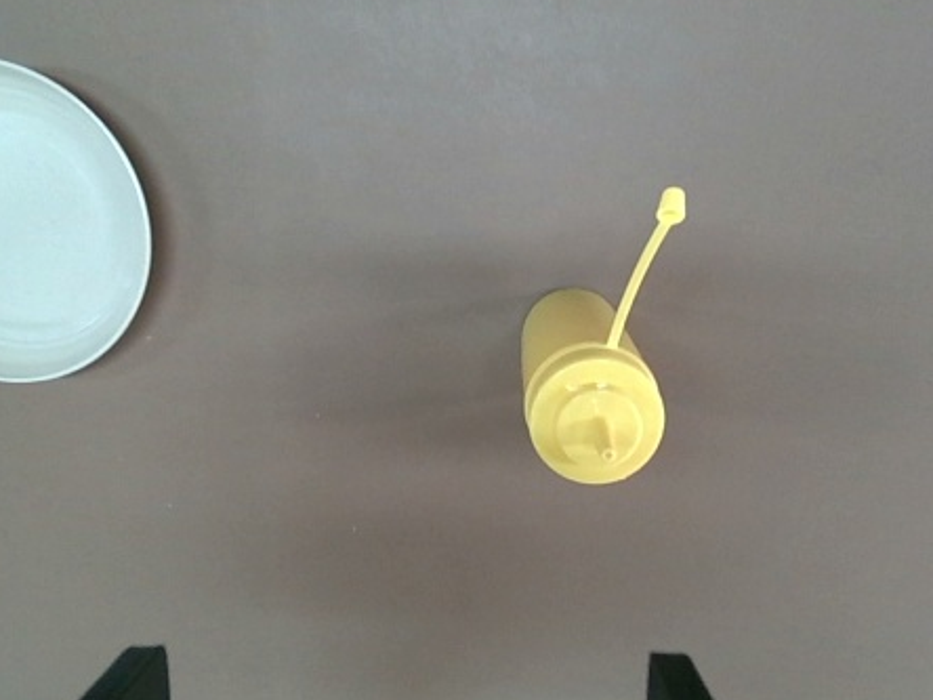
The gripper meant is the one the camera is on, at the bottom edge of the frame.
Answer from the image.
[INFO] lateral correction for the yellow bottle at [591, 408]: right
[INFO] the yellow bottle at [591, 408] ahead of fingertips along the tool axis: 200 millimeters
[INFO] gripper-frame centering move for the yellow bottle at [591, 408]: right by 66 millimeters, up by 21 millimeters
